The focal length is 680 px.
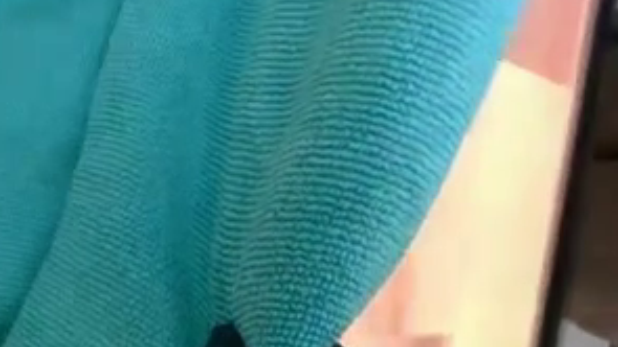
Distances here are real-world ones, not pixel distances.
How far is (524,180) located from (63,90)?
0.18m

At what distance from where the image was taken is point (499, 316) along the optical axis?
0.25m

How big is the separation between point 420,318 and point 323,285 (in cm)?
13.3

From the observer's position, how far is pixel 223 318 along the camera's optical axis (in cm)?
10.2

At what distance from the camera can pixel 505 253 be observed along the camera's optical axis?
0.819ft

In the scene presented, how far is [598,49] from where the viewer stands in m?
0.28

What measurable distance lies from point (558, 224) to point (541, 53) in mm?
65

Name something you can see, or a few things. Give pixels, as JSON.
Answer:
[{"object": "towel", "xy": [229, 118]}]

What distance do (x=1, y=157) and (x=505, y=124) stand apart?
17.3 cm

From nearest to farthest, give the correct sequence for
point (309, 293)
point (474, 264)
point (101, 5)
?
point (309, 293) → point (101, 5) → point (474, 264)

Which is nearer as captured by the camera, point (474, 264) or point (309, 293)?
point (309, 293)

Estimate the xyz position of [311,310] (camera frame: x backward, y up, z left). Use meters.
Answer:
(-0.094, -0.019, 0.000)

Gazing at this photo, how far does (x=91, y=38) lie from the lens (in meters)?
0.13

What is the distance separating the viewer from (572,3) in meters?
0.27

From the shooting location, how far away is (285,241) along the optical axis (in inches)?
3.80

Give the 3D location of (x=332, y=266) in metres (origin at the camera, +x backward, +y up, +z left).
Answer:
(-0.095, -0.013, -0.003)

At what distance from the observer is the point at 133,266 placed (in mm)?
109
